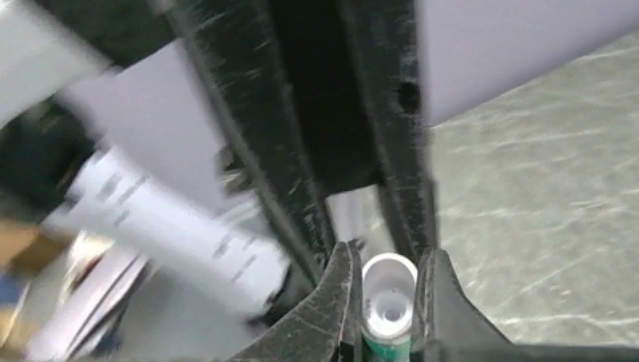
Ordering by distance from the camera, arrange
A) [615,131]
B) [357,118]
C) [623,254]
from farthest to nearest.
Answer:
[615,131] → [623,254] → [357,118]

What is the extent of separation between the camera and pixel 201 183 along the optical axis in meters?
0.890

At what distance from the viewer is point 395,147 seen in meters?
0.163

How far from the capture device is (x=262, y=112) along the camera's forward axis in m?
0.160

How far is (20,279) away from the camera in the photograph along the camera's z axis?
9.607 ft

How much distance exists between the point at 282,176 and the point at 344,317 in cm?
7.3

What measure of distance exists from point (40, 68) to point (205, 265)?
9.19 inches

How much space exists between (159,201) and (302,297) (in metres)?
0.159

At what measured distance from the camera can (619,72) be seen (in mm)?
663

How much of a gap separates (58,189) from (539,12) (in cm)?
56.2

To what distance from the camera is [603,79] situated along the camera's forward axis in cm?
67.2

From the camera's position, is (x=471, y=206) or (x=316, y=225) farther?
(x=471, y=206)

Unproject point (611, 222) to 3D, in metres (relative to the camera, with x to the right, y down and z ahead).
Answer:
(0.301, 0.043, 0.557)

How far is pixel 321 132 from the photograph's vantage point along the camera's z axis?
0.191m

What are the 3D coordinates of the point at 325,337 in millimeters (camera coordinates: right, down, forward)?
(1, 23, 87)

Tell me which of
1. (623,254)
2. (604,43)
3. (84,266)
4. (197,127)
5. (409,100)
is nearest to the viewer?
(409,100)

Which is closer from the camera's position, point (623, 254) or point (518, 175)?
point (623, 254)

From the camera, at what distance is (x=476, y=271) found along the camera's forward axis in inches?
24.48

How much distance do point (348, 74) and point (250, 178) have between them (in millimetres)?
44

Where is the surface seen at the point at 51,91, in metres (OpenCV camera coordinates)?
(-0.150, -0.051, 0.363)

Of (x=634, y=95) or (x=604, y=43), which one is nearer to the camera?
(x=634, y=95)

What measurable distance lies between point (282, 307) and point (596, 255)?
0.315 meters

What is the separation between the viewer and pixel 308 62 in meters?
0.175
